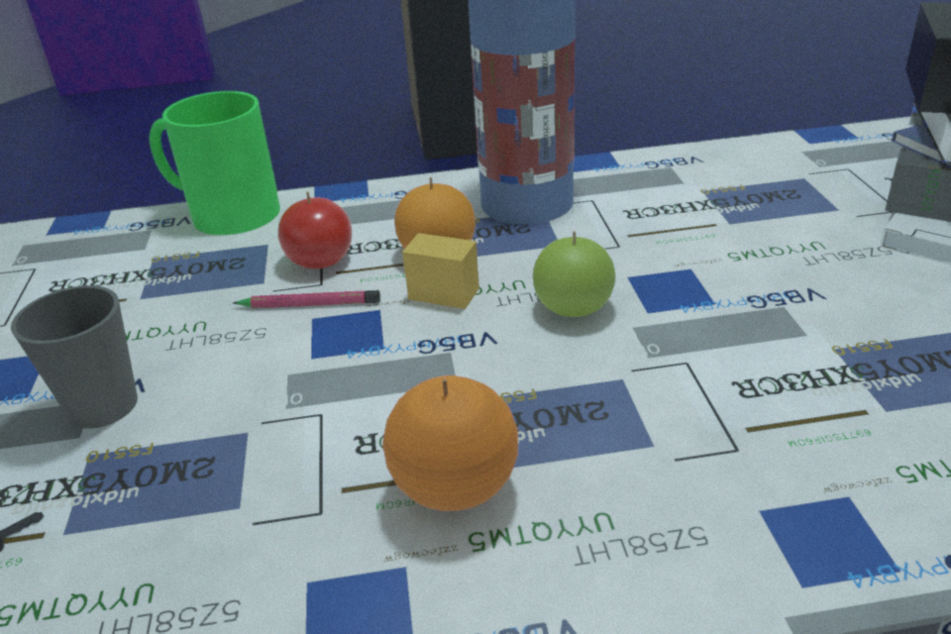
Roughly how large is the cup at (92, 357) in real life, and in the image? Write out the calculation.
Actual size ≈ 9.5 cm
Edges: (50, 293), (128, 412)
Size in pixels = √((128 - 50)² + (412 - 293)²) = 142 px
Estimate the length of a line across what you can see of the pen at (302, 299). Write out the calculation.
Actual size ≈ 12.0 cm
Edges: (232, 303), (379, 296)
Size in pixels = √((379 - 232)² + (303 - 296)²) = 147 px
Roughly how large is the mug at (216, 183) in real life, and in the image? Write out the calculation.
Actual size ≈ 13.4 cm
Edges: (198, 95), (227, 233)
Size in pixels = √((227 - 198)² + (233 - 95)²) = 141 px
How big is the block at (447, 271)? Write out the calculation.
Actual size ≈ 5.8 cm
Edges: (404, 265), (478, 276)
Size in pixels = √((478 - 404)² + (276 - 265)²) = 75 px
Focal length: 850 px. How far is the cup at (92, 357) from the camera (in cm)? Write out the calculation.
Distance = focal length · actual size / size in pixels = 850 · 9.5 / 142 = 56.9 cm
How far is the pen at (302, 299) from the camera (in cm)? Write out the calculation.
Distance = focal length · actual size / size in pixels = 850 · 12.0 / 147 = 69.4 cm
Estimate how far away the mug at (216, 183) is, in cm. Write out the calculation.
Distance = focal length · actual size / size in pixels = 850 · 13.4 / 141 = 80.8 cm
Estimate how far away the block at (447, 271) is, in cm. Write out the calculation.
Distance = focal length · actual size / size in pixels = 850 · 5.8 / 75 = 65.7 cm
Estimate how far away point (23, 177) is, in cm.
272.6
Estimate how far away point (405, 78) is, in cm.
328.8
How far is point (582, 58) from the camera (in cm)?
335.7
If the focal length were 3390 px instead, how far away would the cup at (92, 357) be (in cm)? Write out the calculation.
Distance = focal length · actual size / size in pixels = 3390 · 9.5 / 142 = 226.8 cm
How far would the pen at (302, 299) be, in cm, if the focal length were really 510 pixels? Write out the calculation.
Distance = focal length · actual size / size in pixels = 510 · 12.0 / 147 = 41.6 cm
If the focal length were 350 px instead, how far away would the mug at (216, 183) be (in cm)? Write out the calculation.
Distance = focal length · actual size / size in pixels = 350 · 13.4 / 141 = 33.3 cm
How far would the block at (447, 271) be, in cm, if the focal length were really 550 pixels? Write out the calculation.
Distance = focal length · actual size / size in pixels = 550 · 5.8 / 75 = 42.5 cm
